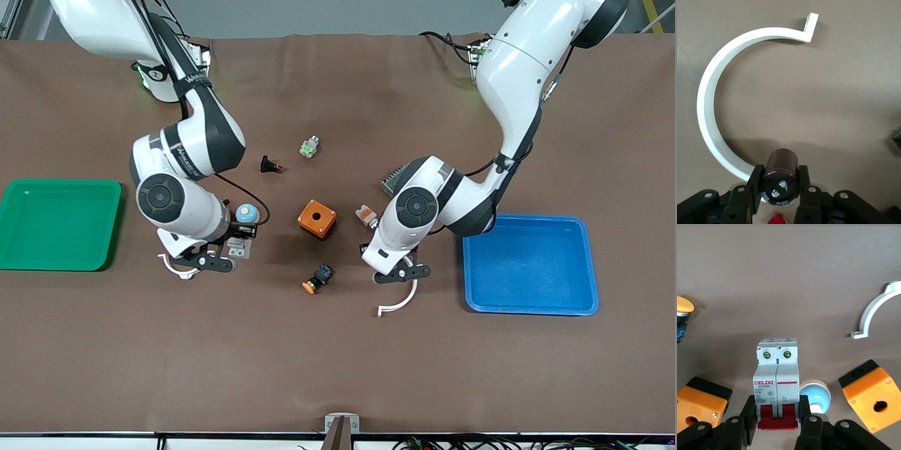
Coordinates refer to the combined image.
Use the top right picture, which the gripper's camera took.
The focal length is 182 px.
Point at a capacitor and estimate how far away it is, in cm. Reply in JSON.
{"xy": [780, 176], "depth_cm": 12.9}
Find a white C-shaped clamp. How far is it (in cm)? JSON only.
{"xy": [711, 107], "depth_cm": 18.6}
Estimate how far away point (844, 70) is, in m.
0.194
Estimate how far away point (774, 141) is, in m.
0.205
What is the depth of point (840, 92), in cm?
19.9
